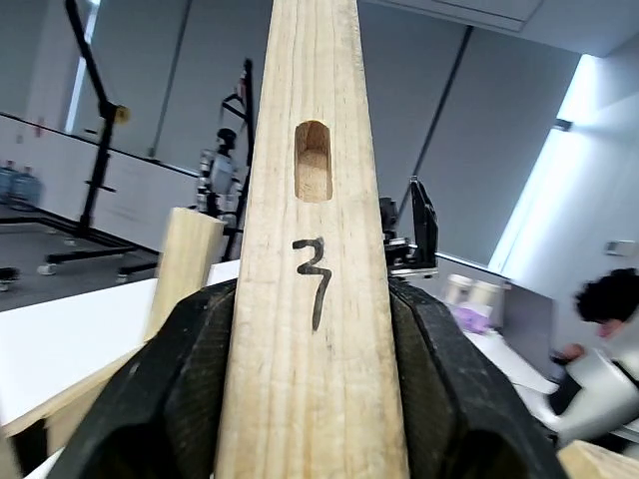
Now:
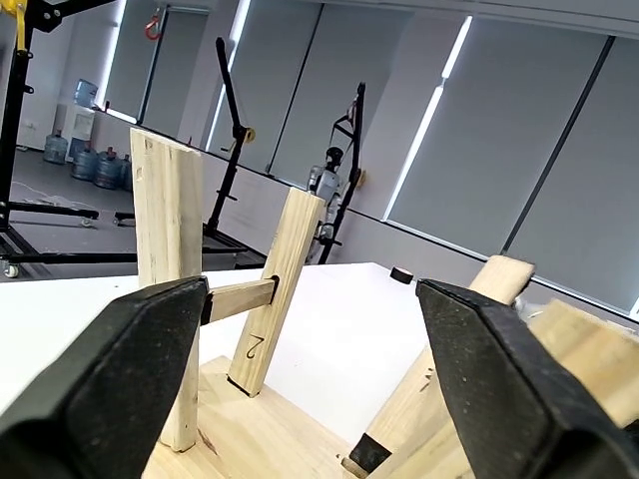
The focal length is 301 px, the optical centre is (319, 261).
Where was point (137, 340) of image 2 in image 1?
on the gripper
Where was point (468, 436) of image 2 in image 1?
on the gripper
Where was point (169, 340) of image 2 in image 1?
on the gripper
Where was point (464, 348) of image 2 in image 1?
on the gripper
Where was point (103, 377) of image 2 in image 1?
on the gripper
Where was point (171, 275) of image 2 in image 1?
out of view
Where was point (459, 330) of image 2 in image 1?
on the gripper
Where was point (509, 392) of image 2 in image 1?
on the gripper
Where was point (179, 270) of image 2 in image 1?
out of view
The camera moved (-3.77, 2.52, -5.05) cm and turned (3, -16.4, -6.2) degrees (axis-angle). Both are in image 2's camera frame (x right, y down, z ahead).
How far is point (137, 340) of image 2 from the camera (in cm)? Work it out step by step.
Same point in image 1: it moves with the camera, so can't triangulate
Depth by eye ≈ 6.3 cm
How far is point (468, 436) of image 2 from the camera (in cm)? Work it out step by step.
Same point in image 1: it moves with the camera, so can't triangulate
Depth by eye ≈ 6.9 cm
